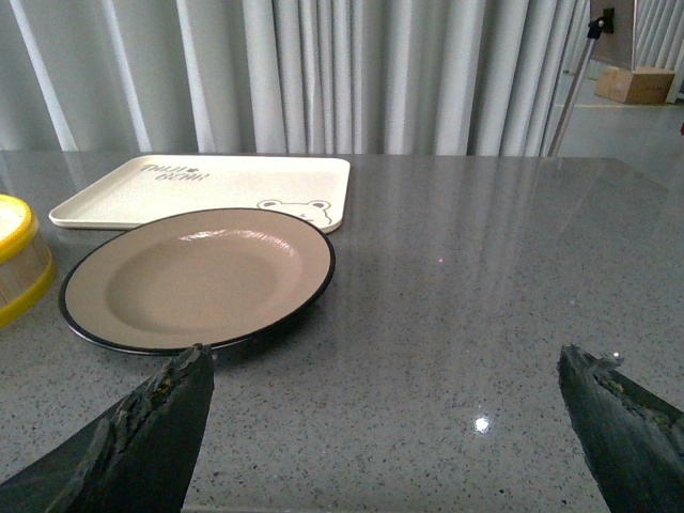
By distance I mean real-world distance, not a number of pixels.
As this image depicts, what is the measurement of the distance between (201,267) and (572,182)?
1.905 feet

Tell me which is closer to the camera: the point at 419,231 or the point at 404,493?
the point at 404,493

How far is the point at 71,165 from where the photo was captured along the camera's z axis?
0.76 m

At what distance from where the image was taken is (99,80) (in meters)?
0.79

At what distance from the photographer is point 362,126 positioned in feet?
2.55

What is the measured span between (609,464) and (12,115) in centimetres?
104.7

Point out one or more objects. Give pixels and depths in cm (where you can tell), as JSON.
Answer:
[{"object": "stand", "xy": [586, 52], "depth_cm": 109.2}, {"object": "cardboard box", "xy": [636, 83]}]

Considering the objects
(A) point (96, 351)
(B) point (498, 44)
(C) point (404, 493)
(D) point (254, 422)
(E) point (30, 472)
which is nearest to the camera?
(E) point (30, 472)

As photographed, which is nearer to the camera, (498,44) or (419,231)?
(419,231)

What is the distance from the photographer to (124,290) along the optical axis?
36.3 centimetres

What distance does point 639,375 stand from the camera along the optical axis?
314 millimetres

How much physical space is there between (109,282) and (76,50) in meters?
0.62

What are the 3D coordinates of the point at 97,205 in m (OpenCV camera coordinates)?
(-0.340, -0.078, 0.586)

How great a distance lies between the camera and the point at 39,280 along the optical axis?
1.322 ft

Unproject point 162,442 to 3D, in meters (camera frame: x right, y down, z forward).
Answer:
(-0.033, 0.033, 0.077)

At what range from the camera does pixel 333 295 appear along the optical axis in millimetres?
406

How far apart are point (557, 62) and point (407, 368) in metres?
0.64

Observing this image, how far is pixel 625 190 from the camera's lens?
0.64 m
